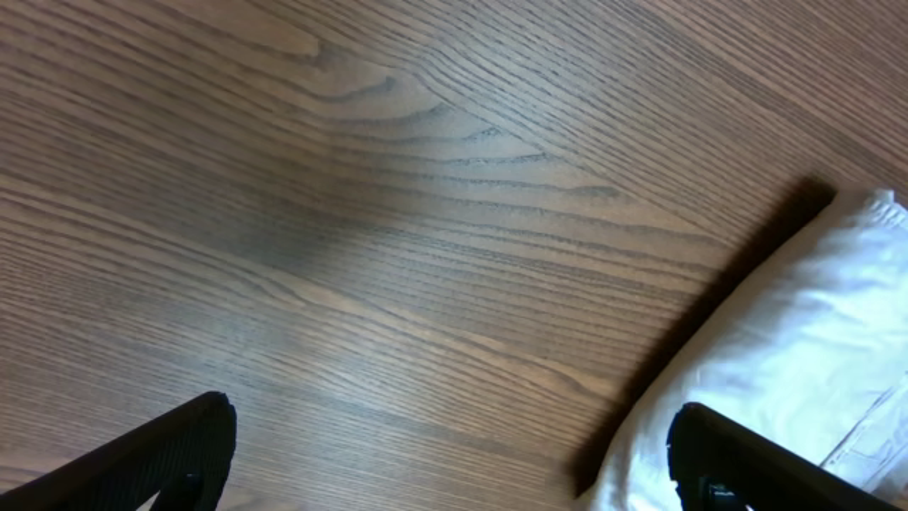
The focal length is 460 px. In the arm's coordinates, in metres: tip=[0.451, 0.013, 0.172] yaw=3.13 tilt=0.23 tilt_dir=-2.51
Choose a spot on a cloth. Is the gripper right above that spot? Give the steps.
Cloth: at (792, 362)
Spot straight below the gripper: (396, 217)
Gap right in the picture ≈ 0.249 m
Gap up in the picture ≈ -0.094 m
Picture right, in the arm's axes = (cos(yaw), sin(yaw)) = (cos(3.13), sin(3.13)) = (-1.000, 0.012)
Picture up, in the arm's axes = (-sin(yaw), cos(yaw)) = (-0.012, -1.000)
Move = gap right × picture right + gap up × picture up = 0.249 × (-1.000, 0.012) + (-0.094) × (-0.012, -1.000) = (-0.248, 0.097) m
Goal = tip + move = (0.451, 0.013) + (-0.248, 0.097) = (0.203, 0.110) m
Distance to move = √((-0.248)² + 0.097²) = 0.266 m
Lined up (within 0.02 m)? 0.266 ≥ 0.02, so no
